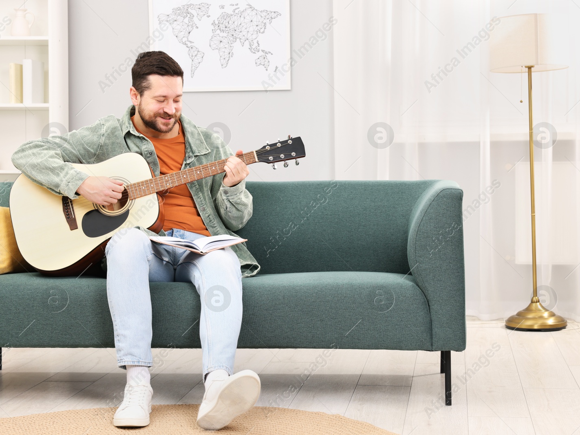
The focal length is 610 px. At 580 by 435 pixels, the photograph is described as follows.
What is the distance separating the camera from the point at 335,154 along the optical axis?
3071 millimetres

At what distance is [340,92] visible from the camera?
10.1 ft

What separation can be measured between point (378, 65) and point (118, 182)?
1693 millimetres

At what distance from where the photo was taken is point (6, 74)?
3259 millimetres

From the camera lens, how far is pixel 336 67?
3.07 metres

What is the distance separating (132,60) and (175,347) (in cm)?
201

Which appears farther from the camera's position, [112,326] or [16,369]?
[16,369]

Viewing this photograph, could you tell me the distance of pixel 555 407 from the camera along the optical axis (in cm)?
163

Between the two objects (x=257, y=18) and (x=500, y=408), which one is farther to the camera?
(x=257, y=18)

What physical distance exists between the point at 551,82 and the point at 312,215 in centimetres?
155

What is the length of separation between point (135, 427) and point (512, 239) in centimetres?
215

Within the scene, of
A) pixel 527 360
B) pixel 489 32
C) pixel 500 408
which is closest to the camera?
pixel 500 408

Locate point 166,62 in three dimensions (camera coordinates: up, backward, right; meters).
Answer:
(0.47, -1.87, -0.38)

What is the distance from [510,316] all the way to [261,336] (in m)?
1.66

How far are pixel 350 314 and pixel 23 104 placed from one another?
227 cm

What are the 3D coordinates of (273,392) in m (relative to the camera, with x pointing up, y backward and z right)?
(-0.52, -1.81, -0.05)

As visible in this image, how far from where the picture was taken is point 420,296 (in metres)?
1.66

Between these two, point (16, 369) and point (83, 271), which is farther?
point (16, 369)

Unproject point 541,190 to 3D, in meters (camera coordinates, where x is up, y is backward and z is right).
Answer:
(0.13, -2.93, 1.22)

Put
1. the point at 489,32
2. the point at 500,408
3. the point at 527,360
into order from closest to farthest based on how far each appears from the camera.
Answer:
the point at 500,408
the point at 527,360
the point at 489,32

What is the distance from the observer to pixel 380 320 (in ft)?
5.42

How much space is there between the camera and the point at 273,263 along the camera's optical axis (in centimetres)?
209

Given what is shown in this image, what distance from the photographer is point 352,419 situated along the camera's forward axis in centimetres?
155
